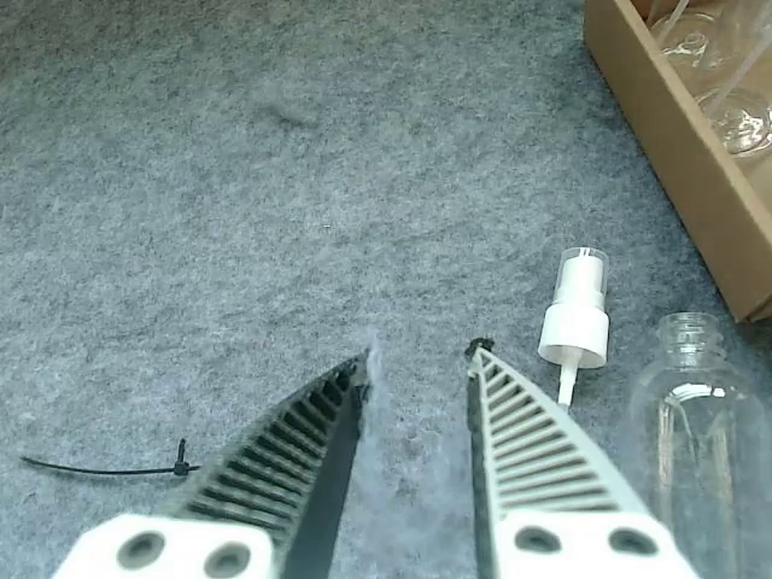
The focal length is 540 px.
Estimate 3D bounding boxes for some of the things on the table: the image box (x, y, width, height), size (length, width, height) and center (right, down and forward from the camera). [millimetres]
white spray pump: [538, 247, 71, 160]; [59, 21, 18]; [69, 11, 200] mm

